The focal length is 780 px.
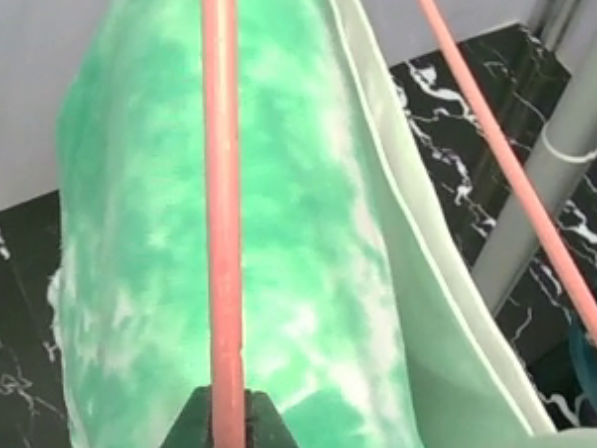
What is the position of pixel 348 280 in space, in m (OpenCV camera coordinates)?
(0.012, 0.014, 0.187)

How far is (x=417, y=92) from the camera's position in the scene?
2.281ft

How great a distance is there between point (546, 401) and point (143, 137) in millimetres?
419

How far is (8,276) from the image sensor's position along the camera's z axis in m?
0.56

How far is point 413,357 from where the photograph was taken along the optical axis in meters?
0.28

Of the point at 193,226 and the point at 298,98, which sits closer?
the point at 193,226

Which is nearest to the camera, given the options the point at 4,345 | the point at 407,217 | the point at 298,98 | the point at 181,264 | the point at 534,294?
the point at 181,264

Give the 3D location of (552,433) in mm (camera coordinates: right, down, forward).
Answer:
(73, 60, 222)

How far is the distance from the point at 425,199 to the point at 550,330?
33.0 cm

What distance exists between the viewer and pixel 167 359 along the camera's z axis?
0.17 meters

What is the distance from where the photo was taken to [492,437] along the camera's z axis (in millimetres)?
242

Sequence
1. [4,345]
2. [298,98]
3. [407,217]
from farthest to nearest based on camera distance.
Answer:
[4,345]
[407,217]
[298,98]

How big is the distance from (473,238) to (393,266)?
1.119ft

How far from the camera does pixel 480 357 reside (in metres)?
0.24

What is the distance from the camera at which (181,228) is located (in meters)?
0.18

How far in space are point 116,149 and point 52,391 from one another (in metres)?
0.35

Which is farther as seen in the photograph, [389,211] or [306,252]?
[389,211]

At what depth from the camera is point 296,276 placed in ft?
0.58

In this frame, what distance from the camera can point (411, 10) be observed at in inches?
26.64

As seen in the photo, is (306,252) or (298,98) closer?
(306,252)

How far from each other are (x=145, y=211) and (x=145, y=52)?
5.0 cm

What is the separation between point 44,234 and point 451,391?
40.5cm

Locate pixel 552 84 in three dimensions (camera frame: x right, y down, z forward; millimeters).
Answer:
(223, -121, 713)
